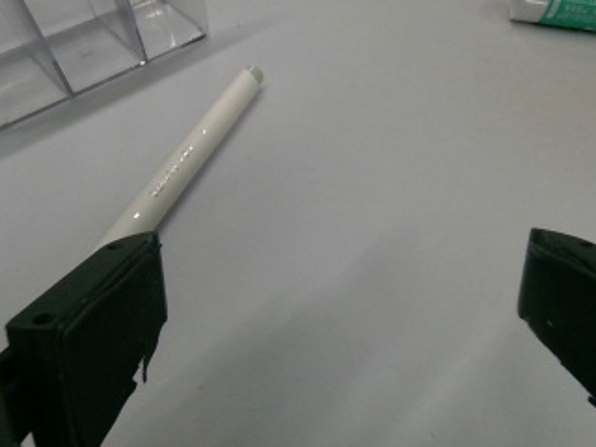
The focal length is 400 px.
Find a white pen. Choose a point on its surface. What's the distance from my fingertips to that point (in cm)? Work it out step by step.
Where the fingertips would meet: at (337, 246), depth ≈ 11.2 cm
White pen: at (185, 159), depth ≈ 16.8 cm
Forward = object depth − fingertip depth = 16.8 − 11.2 = 5.6 cm
Right of the fingertips ≈ -5.8 cm
Down from the fingertips ≈ -3.3 cm
Straight-line distance = √(forward² + right² + down²) = √(5.6² + (-5.8)² + (-3.3)²) = 8.7 cm
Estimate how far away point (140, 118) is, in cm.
19.2
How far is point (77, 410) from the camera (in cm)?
6.1
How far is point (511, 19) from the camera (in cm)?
25.0
